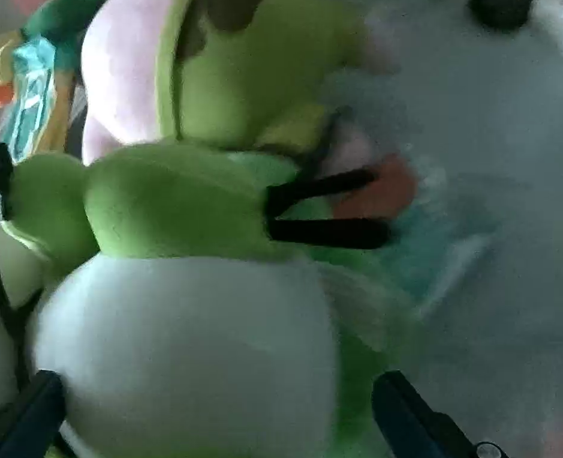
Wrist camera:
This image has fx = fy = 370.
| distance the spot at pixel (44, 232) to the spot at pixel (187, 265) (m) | 0.056 |
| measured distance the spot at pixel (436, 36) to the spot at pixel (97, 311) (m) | 0.304 |
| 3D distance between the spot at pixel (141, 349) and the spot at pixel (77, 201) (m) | 0.057 |
